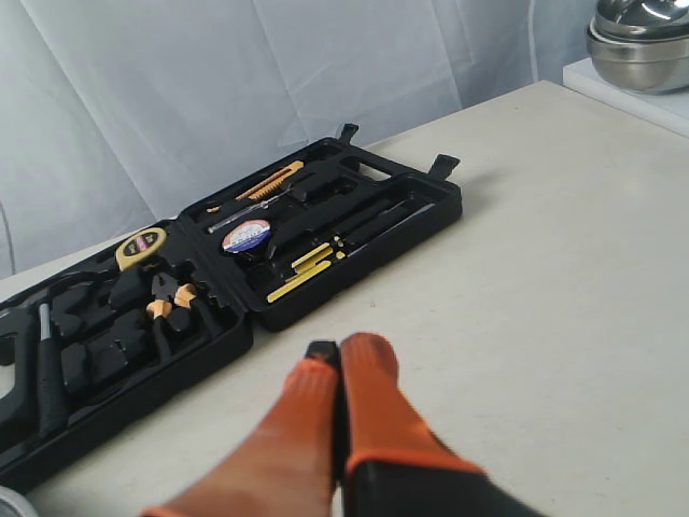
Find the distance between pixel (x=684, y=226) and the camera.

It's roughly 400 millimeters from the lens.

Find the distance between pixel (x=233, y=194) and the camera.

It's roughly 657 millimeters from the lens.

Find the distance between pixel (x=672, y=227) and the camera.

It's roughly 402 millimeters from the lens.

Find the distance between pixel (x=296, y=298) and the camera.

It's roughly 434 millimeters from the lens.

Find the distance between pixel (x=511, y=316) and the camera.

It's roughly 377 millimeters from the lens.

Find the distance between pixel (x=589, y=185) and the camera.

It's roughly 475 millimeters from the lens.

